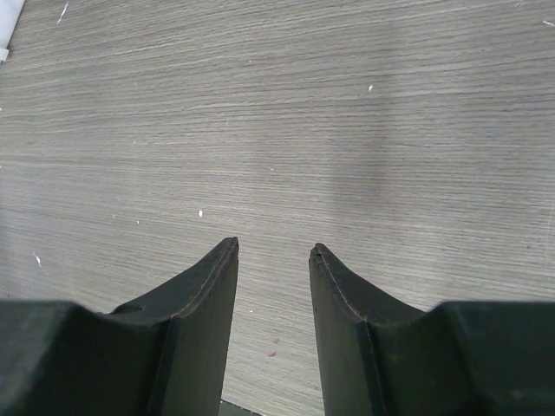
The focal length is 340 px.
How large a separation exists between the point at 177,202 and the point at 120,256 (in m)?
0.106

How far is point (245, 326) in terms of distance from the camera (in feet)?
0.997

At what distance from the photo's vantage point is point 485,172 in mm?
202

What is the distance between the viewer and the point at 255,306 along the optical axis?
0.295 m

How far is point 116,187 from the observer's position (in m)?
0.341

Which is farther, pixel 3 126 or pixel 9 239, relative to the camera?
pixel 9 239

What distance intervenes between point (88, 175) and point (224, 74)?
0.197m

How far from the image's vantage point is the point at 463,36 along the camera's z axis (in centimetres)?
19.3

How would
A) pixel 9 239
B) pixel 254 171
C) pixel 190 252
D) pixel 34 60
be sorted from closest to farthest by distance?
1. pixel 254 171
2. pixel 190 252
3. pixel 34 60
4. pixel 9 239

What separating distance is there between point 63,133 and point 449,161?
37.2cm

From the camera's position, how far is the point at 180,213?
1.020 feet

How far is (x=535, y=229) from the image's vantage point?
0.196 m

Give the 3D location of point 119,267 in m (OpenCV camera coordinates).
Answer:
(-0.172, 0.064, 0.363)

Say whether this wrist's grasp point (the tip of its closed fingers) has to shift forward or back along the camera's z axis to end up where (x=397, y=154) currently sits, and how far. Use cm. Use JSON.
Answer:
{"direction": "forward", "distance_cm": 7.2}

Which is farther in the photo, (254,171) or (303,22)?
(254,171)

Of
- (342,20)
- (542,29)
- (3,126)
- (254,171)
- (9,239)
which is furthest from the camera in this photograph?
(9,239)

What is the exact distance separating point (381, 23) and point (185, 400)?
0.224m

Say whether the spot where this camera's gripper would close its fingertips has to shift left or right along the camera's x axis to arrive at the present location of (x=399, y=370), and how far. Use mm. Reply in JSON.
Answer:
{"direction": "right", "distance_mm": 20}

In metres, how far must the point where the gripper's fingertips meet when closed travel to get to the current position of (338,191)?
0.108

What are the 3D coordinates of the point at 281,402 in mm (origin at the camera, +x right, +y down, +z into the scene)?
(2, 176, 304)

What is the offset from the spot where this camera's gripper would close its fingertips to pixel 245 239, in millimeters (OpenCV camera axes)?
(-25, 9, 136)

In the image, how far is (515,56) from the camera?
0.185 m

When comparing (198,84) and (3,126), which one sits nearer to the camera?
(198,84)

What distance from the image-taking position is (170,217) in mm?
317

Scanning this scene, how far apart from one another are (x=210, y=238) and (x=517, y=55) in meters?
0.251

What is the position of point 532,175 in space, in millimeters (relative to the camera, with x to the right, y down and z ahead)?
(145, -18, 192)

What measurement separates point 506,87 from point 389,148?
71mm
